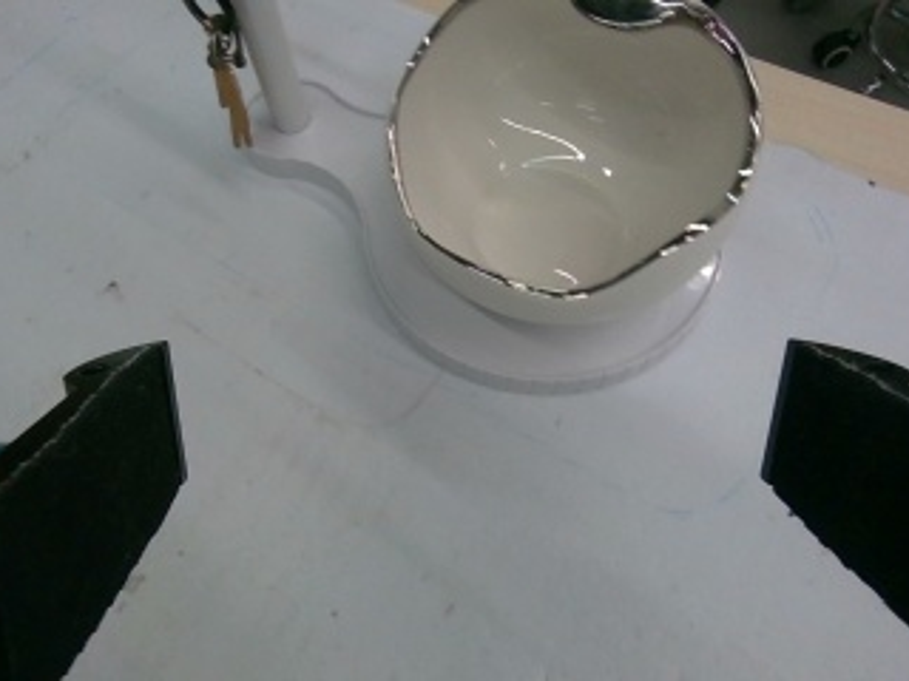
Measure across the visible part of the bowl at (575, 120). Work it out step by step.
True span ~ 12.3 cm
Edges: (393, 161), (754, 161)
Apparent span = 754 - 393 = 361 px
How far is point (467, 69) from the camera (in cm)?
25.1
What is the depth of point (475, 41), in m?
0.243
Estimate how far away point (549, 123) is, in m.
0.276
